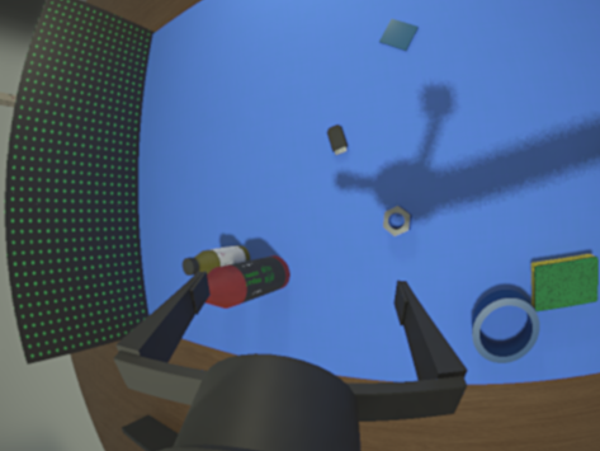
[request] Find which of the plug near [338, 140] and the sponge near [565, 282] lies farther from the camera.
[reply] the plug
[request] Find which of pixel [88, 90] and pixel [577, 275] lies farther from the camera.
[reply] pixel [88, 90]
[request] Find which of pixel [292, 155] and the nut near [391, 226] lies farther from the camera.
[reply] pixel [292, 155]
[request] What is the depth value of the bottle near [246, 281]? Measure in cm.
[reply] 44.5 cm
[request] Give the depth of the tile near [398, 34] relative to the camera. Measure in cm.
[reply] 42.1 cm
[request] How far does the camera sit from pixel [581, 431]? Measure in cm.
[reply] 67.6 cm
